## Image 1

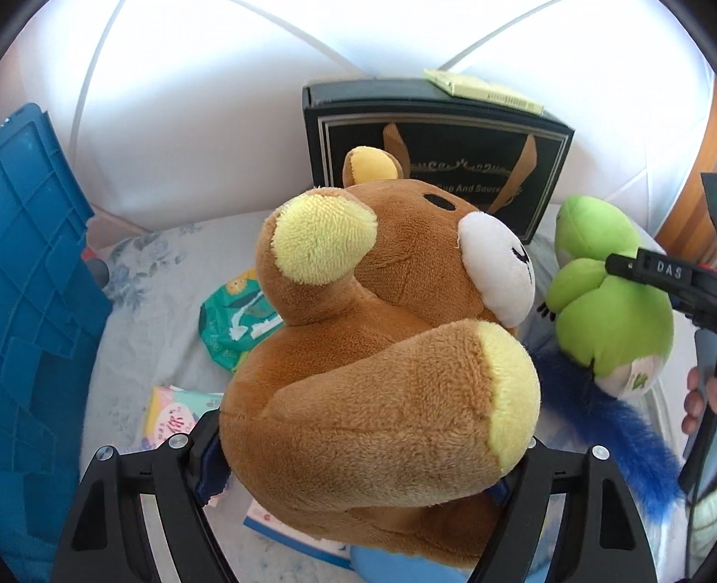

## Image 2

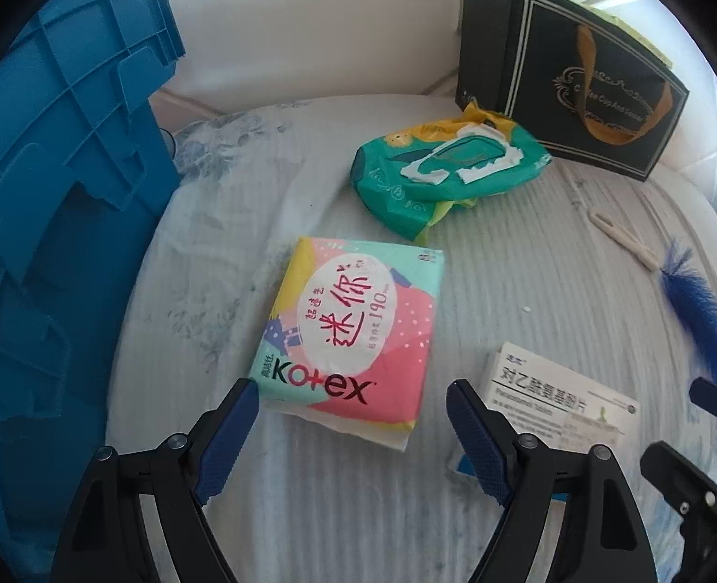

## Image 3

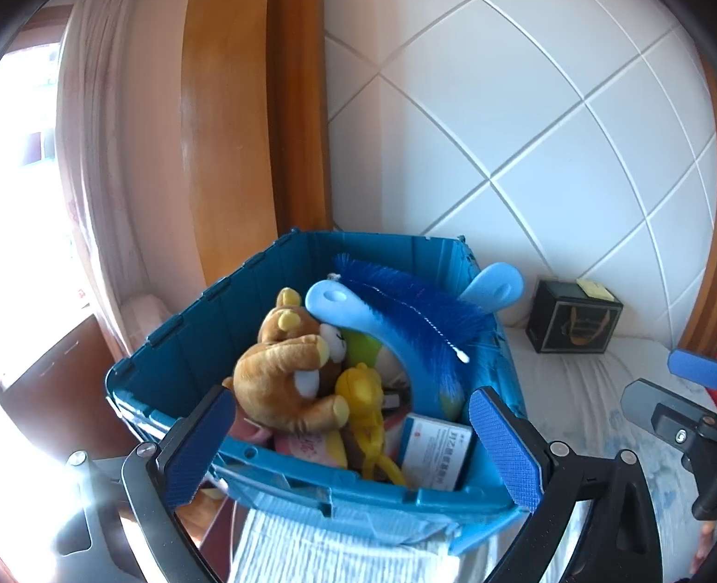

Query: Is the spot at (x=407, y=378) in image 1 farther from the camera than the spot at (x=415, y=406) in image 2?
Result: No
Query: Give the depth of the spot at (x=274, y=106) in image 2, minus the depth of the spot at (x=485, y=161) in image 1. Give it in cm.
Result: 7.9
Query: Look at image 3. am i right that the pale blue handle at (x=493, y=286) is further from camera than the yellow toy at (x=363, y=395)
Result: Yes
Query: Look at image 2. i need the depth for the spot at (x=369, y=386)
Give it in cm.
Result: 10.5
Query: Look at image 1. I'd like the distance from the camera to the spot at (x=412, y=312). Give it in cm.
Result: 8.2
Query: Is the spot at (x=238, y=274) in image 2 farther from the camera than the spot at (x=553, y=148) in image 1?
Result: No
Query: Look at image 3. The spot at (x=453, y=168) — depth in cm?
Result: 69.1
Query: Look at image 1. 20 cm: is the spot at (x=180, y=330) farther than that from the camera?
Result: Yes
